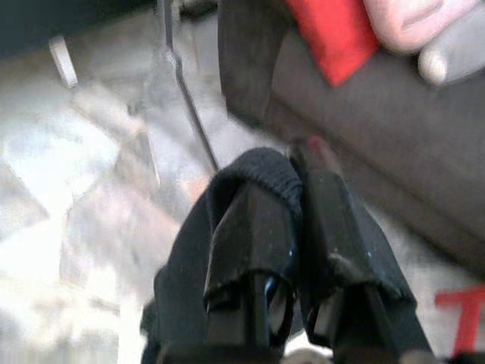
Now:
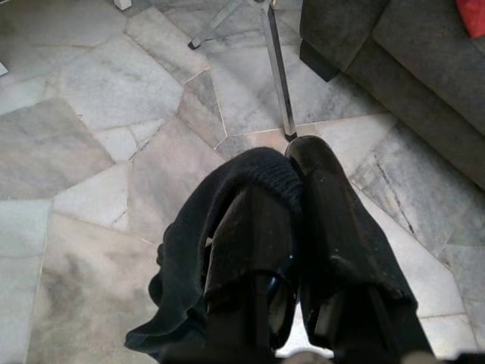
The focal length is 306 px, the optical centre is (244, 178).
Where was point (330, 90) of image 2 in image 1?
[255, 141]
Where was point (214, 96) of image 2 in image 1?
[149, 153]
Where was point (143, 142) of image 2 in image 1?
[80, 196]
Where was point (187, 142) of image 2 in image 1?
[122, 193]
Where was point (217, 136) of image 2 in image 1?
[151, 187]
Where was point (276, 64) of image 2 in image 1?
[192, 119]
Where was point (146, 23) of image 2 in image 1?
[90, 96]
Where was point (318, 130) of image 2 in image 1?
hidden
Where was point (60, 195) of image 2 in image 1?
out of view
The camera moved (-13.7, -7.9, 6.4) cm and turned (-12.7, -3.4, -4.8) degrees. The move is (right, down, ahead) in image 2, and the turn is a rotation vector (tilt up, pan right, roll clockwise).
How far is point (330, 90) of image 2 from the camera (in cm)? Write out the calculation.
Same point in image 1: (255, 141)
Lens distortion: small
With the camera's turn undone = (255, 141) rotated by (12.7, 3.4, 4.8) degrees = (281, 71)
Parallax in x = 281 − 330 = -49 px
Pixels from centre = 281 − 244 = 37 px
Depth = (focal length × move right − pixels from centre × move ahead) ÷ parallax = (306 × (-13.7) − 37 × 6.4) ÷ (-49) = (-4192.2 − 236.8) ÷ (-49) = -4429 ÷ (-49) = 90.4 cm
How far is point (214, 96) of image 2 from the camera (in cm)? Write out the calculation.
Same point in image 1: (149, 153)
Lens distortion: small
With the camera's turn undone = (149, 153) rotated by (12.7, 3.4, 4.8) degrees = (170, 76)
Parallax in x = 170 − 214 = -44 px
Pixels from centre = 170 − 244 = -74 px
Depth = (focal length × move right − pixels from centre × move ahead) ÷ parallax = (306 × (-13.7) − (-74) × 6.4) ÷ (-44) = (-4192.2 − (-473.6)) ÷ (-44) = -3718.6 ÷ (-44) = 84.5 cm
